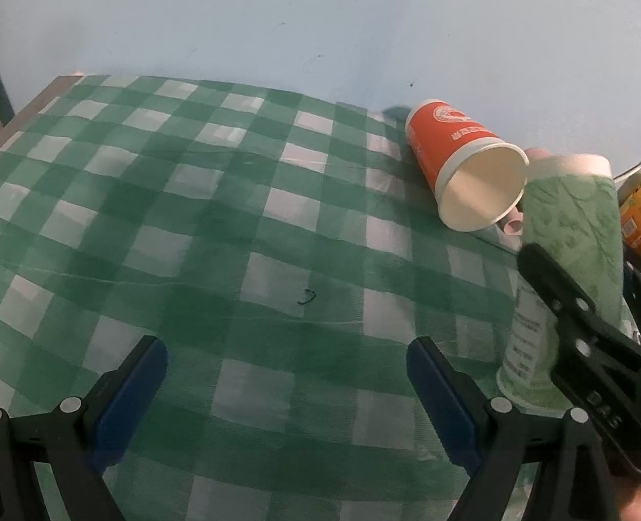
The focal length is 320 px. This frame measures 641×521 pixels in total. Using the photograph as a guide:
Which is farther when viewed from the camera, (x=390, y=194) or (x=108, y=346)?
(x=390, y=194)

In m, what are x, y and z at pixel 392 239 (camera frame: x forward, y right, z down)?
(0.217, 0.050, -0.014)

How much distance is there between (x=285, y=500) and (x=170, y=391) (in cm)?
7.4

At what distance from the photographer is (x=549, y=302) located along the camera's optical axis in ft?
0.384

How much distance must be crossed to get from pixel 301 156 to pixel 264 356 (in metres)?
0.158

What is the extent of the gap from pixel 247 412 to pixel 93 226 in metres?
0.140

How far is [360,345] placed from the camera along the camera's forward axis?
16.7cm

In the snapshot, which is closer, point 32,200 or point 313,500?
point 313,500

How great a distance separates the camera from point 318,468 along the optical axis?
12.5 centimetres

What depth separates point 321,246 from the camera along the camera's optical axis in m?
0.195

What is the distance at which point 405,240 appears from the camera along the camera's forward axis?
0.221m

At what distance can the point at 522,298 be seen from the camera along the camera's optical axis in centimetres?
14.4

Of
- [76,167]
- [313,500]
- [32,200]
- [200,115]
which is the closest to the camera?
[313,500]

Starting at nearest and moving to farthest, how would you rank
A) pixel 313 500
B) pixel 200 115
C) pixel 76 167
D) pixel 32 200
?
pixel 313 500
pixel 32 200
pixel 76 167
pixel 200 115

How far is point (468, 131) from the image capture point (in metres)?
0.209

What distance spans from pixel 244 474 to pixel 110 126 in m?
0.265

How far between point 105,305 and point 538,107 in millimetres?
467

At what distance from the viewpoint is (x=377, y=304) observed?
0.184 m

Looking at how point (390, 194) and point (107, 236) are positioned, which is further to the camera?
point (390, 194)

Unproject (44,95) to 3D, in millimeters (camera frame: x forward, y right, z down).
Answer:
(201, -284, -174)

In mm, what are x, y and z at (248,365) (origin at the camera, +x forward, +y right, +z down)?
(143, -34, 51)

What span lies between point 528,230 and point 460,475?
140mm

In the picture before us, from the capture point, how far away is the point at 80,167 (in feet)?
0.567
